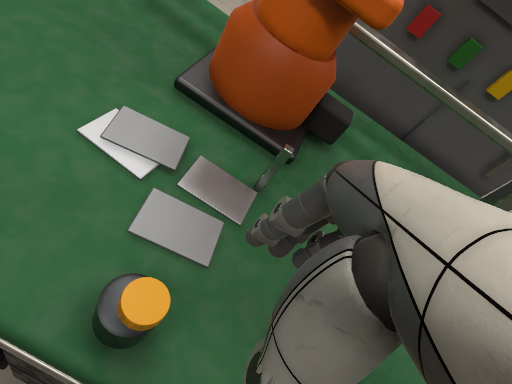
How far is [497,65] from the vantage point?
3.361 feet

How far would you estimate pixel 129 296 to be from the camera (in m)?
0.35

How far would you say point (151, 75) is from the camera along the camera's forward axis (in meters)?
0.68

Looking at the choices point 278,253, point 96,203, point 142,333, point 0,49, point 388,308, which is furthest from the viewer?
point 0,49

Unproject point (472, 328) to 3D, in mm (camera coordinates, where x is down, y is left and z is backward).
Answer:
(22, -35, -54)

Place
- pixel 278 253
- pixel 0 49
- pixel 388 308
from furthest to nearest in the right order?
pixel 0 49, pixel 278 253, pixel 388 308

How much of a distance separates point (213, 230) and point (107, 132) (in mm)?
235

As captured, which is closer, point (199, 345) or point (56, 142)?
point (199, 345)

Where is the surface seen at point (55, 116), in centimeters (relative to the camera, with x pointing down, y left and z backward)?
(-12.0, 31.8, -52.6)

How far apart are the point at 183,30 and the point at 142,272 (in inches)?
25.29

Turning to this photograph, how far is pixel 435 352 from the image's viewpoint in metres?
0.06

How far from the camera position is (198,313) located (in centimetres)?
45.6

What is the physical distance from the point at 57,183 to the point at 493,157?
136.8cm

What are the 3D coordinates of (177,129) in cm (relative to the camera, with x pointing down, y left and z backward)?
(-11.9, 15.0, -63.3)

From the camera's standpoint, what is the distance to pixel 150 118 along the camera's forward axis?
1.969ft

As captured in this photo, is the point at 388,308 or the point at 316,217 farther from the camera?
the point at 316,217

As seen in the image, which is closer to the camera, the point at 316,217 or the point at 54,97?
the point at 316,217

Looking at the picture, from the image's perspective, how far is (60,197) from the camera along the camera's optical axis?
18.03 inches

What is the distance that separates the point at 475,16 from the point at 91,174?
1.11 m

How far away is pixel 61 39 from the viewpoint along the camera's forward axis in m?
0.62

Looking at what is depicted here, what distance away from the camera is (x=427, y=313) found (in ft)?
0.20

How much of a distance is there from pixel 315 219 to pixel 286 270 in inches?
16.63

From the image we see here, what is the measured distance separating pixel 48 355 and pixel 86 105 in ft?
1.28
